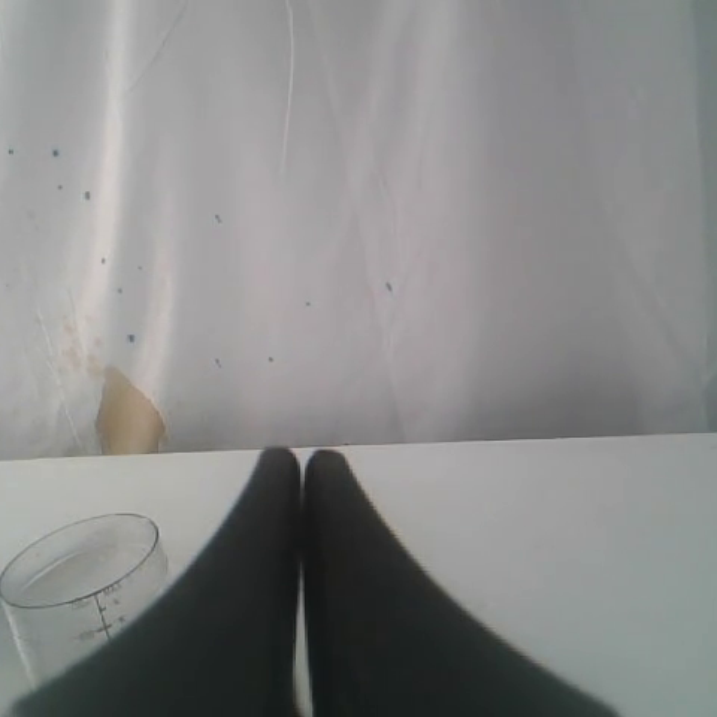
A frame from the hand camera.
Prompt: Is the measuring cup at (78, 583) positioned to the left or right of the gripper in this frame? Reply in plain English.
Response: The side of the gripper that the measuring cup at (78, 583) is on is the left.

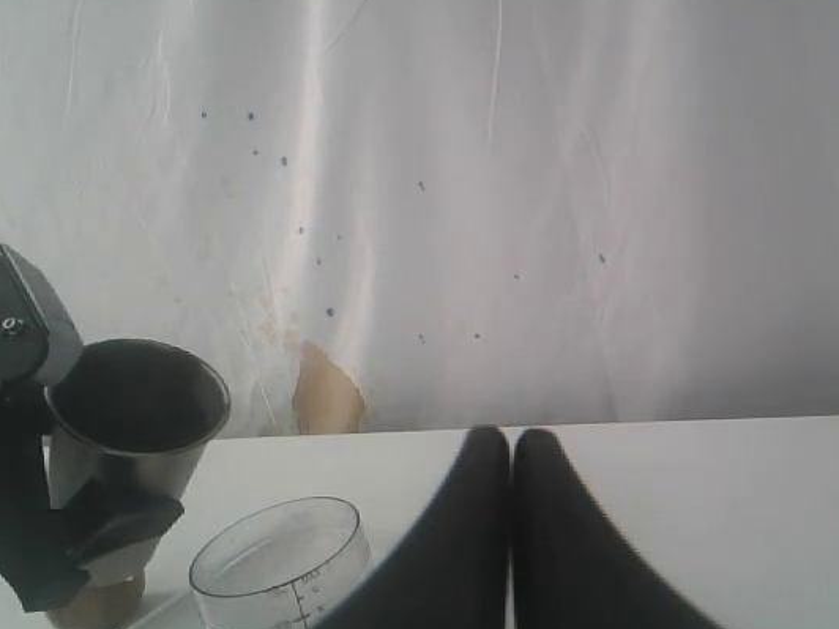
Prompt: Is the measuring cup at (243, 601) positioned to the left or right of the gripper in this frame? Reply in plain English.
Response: The side of the gripper that the measuring cup at (243, 601) is on is the left.

